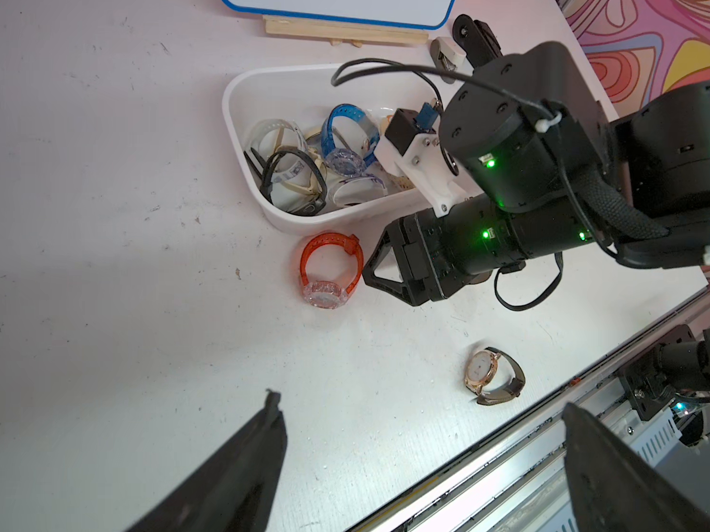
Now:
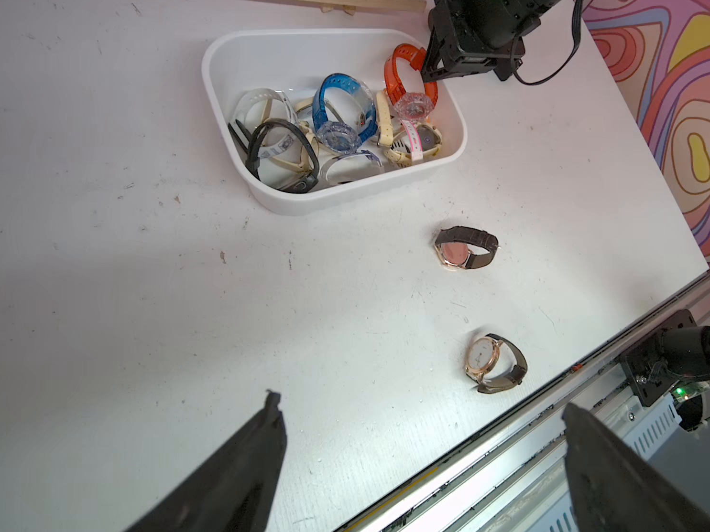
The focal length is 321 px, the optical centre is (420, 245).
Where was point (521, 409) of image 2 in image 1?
[520, 421]
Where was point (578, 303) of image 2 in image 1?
[576, 318]
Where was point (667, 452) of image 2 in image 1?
[667, 466]
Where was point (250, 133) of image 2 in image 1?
[264, 160]
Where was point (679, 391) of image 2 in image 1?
[678, 406]
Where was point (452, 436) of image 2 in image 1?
[452, 446]
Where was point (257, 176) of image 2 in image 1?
[270, 200]
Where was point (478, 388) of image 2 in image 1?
[477, 400]
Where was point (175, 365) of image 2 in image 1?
[193, 374]
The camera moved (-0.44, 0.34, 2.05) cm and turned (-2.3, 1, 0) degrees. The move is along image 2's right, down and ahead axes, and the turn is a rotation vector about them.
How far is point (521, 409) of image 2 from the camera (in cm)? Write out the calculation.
In image 1: (520, 421)
Lens distortion: small, but non-square pixels can throw off triangulation
Estimated depth ≈ 36.9 cm
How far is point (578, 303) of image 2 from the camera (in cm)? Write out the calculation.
In image 1: (576, 318)
Lens distortion: small
Without the rotation = (576, 318) rotated by (2.3, -1, 0) degrees = (568, 304)
Disparity in x = 568 − 578 = -10 px
Pixels from centre = 568 − 420 = 148 px
Depth = (focal length × move right − pixels from centre × move ahead) ÷ disparity = (321 × (-0.44) − 148 × 2.05) ÷ (-10) = (-141.24 − 303.4) ÷ (-10) = -444.64 ÷ (-10) = 44.5 cm
